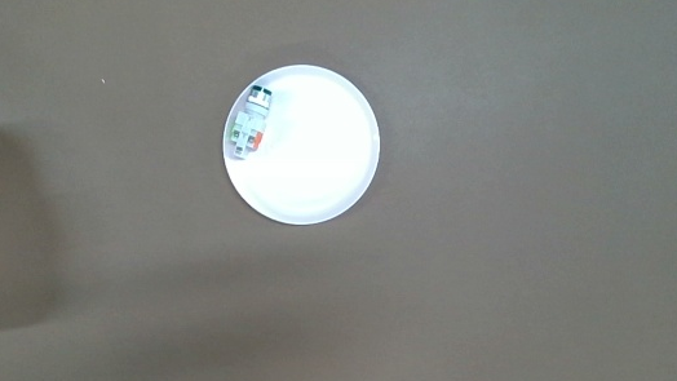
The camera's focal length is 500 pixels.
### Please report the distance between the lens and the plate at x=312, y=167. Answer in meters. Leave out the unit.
0.606

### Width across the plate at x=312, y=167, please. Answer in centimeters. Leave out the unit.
18.5

